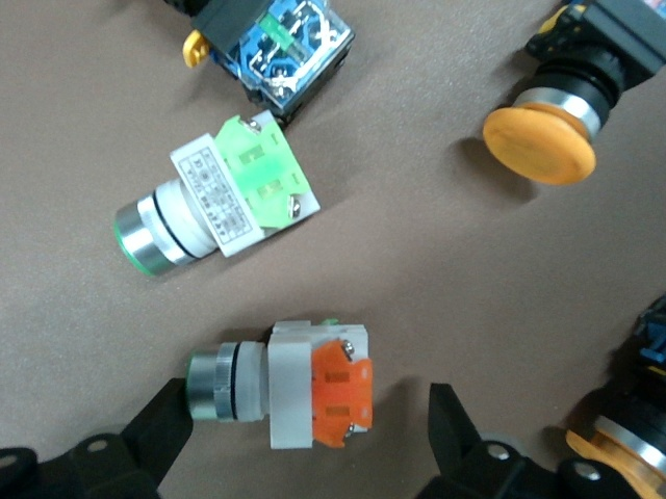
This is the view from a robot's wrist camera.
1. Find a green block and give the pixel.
[260, 172]
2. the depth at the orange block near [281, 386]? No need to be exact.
The orange block near [281, 386] sits about 5 inches away.
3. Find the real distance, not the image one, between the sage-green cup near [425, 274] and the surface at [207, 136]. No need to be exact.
I don't see a sage-green cup.
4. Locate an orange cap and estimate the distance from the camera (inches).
[557, 120], 5 inches
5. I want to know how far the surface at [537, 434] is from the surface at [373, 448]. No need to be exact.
Looks like 3 inches.
